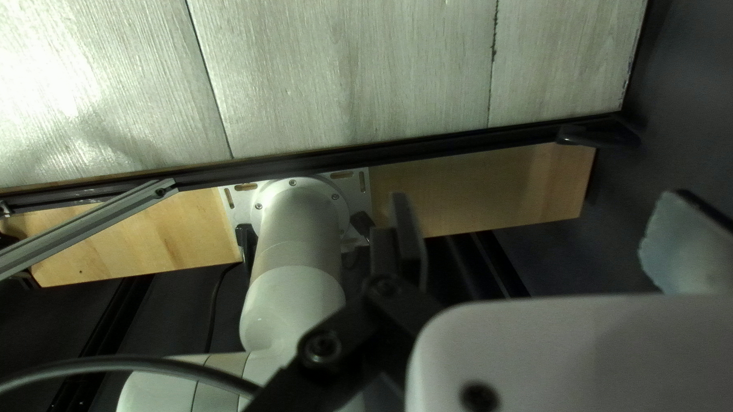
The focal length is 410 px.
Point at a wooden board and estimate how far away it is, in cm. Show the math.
Location: (566, 39)
Edge pixels: (492, 63), (631, 63)
Apparent span = 631 - 492 = 139 px
Actual span: about 16.0 cm
Depth = focal length * actual span / apparent span = 410 * 16.0 / 139 = 47.2 cm
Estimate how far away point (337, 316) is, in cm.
10.6
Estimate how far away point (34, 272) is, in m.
0.56
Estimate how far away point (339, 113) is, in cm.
46.8
